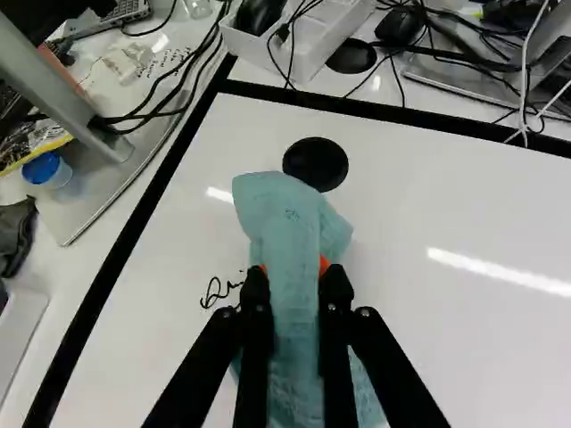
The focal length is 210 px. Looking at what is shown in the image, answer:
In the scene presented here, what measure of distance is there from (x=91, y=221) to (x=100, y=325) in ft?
0.586

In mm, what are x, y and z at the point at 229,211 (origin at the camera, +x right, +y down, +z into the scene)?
(-82, -14, 273)

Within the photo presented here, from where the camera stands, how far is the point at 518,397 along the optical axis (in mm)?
192

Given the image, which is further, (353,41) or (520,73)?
(353,41)

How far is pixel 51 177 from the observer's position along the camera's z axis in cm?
31.9

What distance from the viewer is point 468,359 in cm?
20.6

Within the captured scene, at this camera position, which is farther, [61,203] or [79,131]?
[61,203]

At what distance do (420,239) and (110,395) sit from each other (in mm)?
371

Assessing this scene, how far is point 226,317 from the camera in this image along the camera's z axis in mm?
121

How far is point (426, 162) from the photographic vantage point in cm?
28.5

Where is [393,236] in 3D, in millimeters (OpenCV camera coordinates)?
(119, 17, 253)

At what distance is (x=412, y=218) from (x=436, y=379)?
0.548 feet

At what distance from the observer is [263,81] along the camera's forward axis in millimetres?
344

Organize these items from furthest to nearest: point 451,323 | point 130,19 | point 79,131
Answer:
point 130,19, point 79,131, point 451,323

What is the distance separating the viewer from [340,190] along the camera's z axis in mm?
277

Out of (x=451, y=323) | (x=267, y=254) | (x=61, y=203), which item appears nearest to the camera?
(x=267, y=254)

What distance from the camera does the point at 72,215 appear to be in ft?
1.069

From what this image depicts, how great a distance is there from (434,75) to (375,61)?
3.73 inches

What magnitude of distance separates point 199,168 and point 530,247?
1.390 ft

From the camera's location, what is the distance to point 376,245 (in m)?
0.250

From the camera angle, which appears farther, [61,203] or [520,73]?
[61,203]

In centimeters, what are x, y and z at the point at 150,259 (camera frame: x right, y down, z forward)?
(-17.2, 4.5, 25.4)

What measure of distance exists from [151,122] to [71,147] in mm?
148
